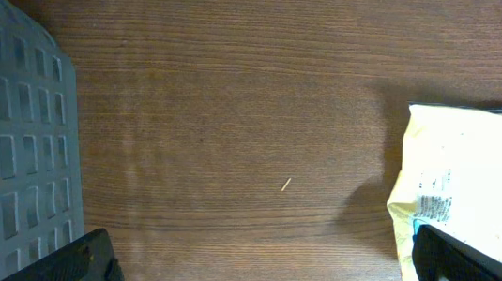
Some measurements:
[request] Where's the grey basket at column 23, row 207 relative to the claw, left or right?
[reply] Left
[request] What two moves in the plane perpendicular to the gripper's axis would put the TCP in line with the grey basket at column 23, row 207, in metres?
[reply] 0.162 m to the left, 0.060 m down
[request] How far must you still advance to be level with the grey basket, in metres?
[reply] Approx. 0.089 m
